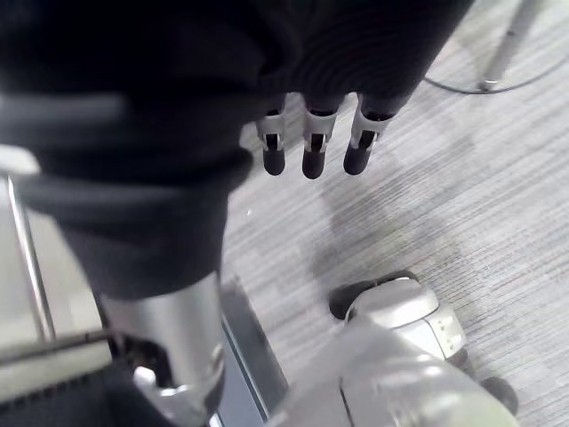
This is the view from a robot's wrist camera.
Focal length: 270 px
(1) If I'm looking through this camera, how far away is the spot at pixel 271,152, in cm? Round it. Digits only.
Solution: 17
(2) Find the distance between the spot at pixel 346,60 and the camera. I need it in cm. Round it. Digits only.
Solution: 6
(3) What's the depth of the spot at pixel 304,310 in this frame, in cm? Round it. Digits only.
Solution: 61
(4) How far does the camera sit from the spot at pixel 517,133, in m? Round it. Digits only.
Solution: 0.54
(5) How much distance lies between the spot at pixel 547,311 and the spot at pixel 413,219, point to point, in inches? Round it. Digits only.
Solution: 12
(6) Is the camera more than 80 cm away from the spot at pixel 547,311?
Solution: No.
